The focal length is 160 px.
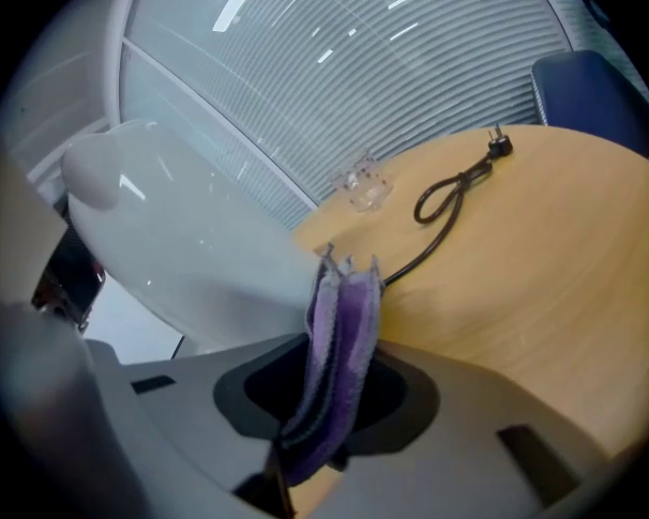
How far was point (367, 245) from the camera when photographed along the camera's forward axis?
0.705ft

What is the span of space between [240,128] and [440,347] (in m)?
0.806

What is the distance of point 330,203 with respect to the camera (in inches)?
20.77

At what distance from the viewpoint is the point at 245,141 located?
0.512 m

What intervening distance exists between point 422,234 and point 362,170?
152mm

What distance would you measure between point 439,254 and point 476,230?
43 millimetres

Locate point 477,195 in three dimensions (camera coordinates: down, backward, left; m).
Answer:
(-0.070, -0.130, -0.170)

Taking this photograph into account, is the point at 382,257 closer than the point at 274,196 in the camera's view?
Yes

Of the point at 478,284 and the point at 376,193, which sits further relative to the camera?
the point at 376,193

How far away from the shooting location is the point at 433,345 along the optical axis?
0.092m

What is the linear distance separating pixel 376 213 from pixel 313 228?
0.807 feet

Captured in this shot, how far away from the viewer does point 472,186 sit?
5.46 inches

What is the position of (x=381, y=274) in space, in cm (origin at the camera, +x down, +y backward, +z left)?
(1.6, -16.6, -6.1)

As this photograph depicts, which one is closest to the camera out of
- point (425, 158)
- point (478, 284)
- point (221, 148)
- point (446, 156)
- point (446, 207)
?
point (478, 284)

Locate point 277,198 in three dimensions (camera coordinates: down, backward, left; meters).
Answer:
(-0.288, -0.721, 0.222)

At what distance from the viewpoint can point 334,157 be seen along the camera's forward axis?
50.4 centimetres

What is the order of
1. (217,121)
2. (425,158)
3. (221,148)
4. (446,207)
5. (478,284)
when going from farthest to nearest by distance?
(221,148) → (217,121) → (425,158) → (446,207) → (478,284)

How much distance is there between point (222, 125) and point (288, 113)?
0.320m

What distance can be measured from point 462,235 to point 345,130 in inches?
19.12

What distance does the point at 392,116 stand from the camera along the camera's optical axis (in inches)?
13.25

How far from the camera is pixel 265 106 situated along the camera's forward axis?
1.338 feet

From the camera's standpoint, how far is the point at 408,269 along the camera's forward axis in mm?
140

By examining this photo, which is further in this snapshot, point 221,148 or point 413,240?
point 221,148
